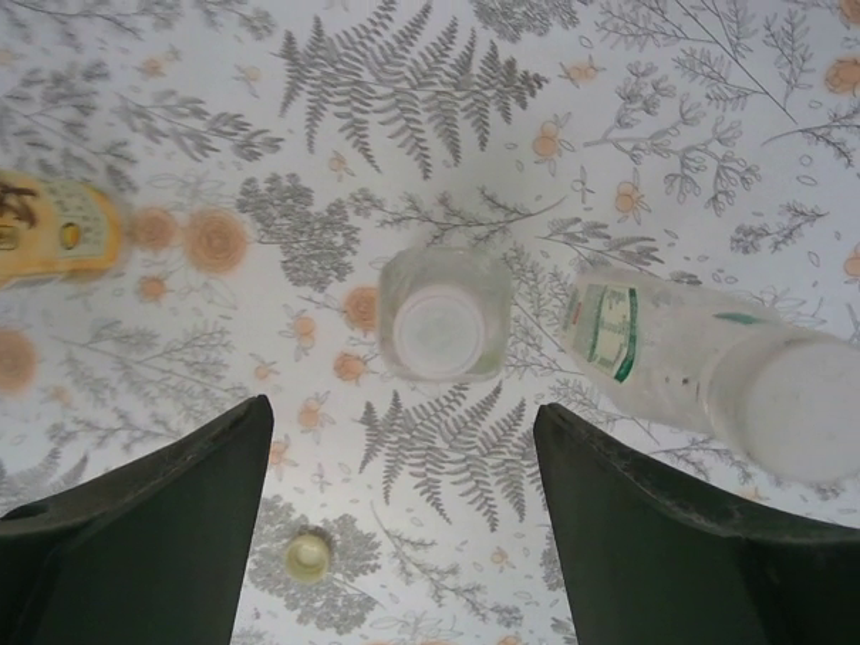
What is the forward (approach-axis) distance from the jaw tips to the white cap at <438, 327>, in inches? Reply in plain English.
1.8 inches.
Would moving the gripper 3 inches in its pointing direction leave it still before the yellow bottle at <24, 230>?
Yes
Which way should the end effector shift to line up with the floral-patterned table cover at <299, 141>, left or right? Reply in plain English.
For the floral-patterned table cover at <299, 141>, it's left.
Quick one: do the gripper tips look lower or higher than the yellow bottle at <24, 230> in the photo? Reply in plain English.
In the photo, the gripper tips appear lower than the yellow bottle at <24, 230>.
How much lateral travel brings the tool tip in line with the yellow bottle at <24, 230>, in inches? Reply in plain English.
7.2 inches to the left.
